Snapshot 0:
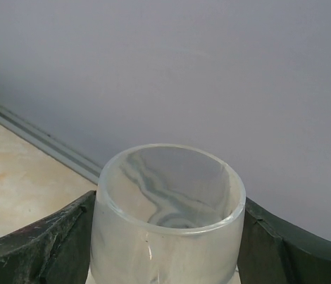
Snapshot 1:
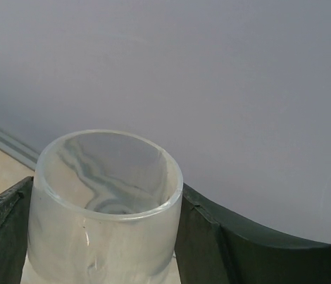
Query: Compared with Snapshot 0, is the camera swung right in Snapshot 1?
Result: yes
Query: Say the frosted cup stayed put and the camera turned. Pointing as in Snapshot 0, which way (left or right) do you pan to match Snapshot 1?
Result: right
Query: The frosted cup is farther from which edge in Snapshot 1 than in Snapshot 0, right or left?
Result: right
